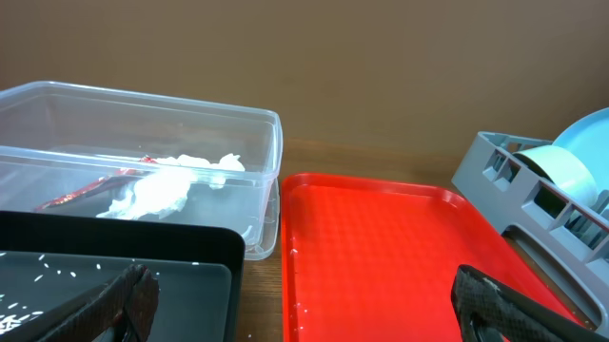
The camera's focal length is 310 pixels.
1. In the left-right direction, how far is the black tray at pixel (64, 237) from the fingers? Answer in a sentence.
The lateral move that lines the hand up with the black tray at pixel (64, 237) is 22.3 centimetres left.
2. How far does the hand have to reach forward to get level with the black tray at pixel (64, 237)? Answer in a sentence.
Along the gripper's pointing direction, the black tray at pixel (64, 237) lies ahead of the fingertips by 15.6 centimetres.
